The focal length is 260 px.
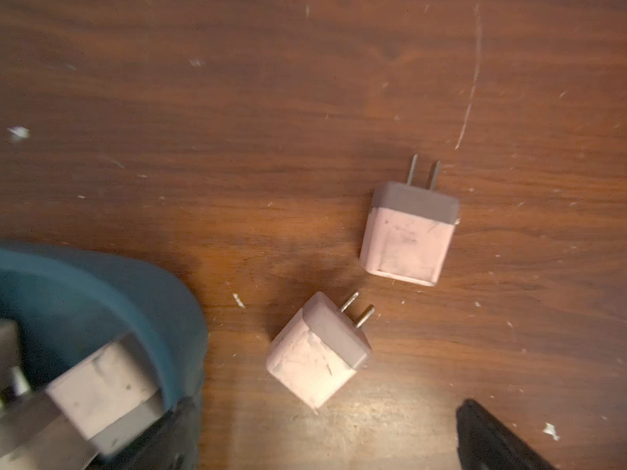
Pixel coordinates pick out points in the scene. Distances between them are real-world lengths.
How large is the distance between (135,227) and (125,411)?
85 millimetres

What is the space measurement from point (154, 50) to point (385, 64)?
12.2cm

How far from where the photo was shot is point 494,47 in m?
0.151

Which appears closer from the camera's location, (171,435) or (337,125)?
(171,435)

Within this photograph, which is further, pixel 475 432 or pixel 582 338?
pixel 582 338

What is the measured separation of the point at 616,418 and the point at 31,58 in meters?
0.417

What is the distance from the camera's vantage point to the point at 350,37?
148mm

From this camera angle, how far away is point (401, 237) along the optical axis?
12.8cm

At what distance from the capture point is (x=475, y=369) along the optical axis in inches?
6.52

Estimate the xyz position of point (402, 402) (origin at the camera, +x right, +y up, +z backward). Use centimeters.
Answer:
(5.9, -10.3, -16.7)

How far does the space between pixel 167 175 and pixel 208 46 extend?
67 mm

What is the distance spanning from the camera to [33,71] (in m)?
0.140

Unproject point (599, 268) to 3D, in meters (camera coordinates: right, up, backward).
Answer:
(0.186, -0.020, -0.163)

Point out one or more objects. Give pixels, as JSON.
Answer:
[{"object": "dark teal storage box", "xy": [159, 293]}]

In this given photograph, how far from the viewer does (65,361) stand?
14.9cm

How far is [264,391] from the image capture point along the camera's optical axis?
0.528ft

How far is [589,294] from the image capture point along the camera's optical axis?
0.539 ft

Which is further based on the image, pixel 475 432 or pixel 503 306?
pixel 503 306
